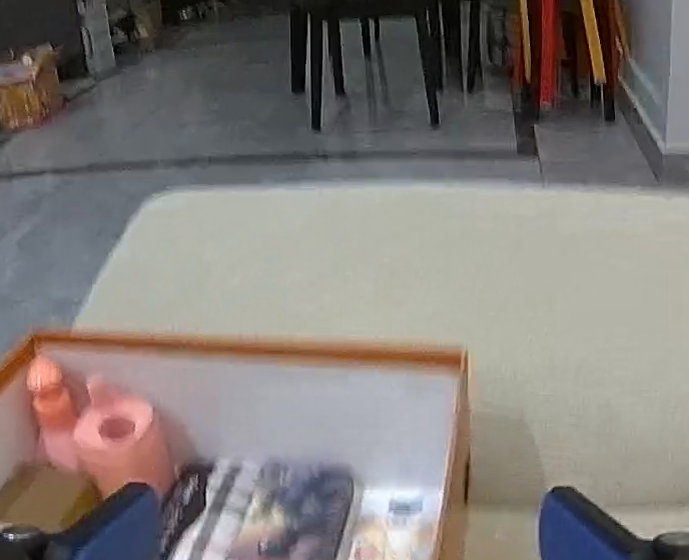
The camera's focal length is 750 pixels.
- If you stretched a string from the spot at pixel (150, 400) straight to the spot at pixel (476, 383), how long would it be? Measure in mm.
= 208
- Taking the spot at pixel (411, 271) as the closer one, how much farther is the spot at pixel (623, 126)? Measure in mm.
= 1604
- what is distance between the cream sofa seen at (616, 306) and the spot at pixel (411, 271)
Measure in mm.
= 147
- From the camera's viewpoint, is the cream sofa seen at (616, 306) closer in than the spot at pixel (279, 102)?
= yes
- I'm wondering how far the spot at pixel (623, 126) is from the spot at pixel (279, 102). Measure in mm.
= 1219
